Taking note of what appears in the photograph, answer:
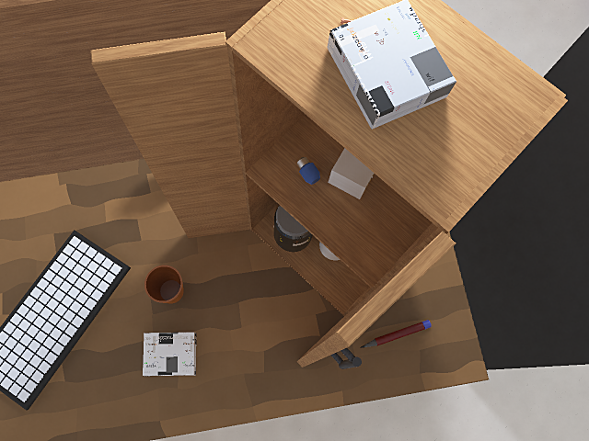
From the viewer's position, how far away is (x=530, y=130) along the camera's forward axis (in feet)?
1.601

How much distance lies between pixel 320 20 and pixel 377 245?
1.148ft

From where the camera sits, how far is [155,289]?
3.395ft

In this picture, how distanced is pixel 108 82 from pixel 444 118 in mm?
297

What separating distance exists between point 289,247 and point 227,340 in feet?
0.659

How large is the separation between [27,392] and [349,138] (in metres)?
0.808

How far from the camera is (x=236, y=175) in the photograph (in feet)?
2.661

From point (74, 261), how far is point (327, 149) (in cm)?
54.1

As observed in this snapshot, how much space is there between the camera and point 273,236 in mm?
1093

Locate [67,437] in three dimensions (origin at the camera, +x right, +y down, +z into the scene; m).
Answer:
(-0.392, 0.376, 0.990)

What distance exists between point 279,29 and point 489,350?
138.1 cm

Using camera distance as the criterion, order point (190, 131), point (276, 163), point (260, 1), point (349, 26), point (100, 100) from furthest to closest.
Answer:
point (100, 100), point (260, 1), point (276, 163), point (190, 131), point (349, 26)

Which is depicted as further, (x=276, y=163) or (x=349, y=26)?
(x=276, y=163)

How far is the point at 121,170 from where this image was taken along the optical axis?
1124 mm

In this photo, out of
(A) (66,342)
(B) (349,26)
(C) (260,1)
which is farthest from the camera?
(C) (260,1)

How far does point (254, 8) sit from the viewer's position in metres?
1.230

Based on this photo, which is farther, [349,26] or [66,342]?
[66,342]

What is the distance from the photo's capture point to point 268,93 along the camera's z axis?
64.7 cm

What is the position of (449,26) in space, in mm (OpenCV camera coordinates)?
(133, -168, 512)

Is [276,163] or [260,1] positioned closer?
[276,163]

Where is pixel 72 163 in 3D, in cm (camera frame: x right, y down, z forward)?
(-69.7, -17.8, 179.5)

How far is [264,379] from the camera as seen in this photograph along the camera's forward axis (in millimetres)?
1031

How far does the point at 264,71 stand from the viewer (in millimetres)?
493
